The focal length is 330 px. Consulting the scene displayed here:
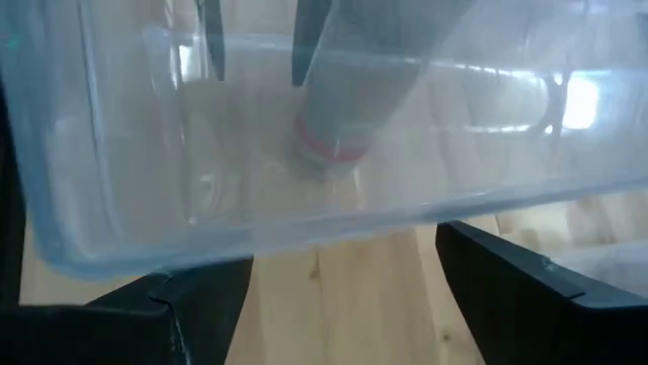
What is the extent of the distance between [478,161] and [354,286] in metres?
0.184

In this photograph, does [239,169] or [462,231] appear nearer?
[462,231]

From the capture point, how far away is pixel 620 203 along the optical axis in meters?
0.355

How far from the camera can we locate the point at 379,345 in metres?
0.245

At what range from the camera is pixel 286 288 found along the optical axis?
23.8 centimetres

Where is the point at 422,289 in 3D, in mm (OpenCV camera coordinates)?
(82, 88, 266)

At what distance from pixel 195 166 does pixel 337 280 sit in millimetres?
143

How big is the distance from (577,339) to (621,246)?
38.8 cm

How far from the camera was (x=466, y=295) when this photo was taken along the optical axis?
0.091 m

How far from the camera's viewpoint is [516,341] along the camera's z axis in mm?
71

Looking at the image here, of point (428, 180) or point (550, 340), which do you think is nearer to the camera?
point (550, 340)

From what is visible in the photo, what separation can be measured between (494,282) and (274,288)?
0.183m

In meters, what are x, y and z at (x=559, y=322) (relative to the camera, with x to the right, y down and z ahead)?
(0.044, 0.026, 0.060)

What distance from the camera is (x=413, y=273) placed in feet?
0.880

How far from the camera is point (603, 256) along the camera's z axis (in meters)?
0.328

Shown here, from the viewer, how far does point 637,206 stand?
360mm

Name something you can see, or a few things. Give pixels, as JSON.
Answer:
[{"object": "tilted can", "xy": [339, 113]}]

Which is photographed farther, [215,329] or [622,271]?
[622,271]
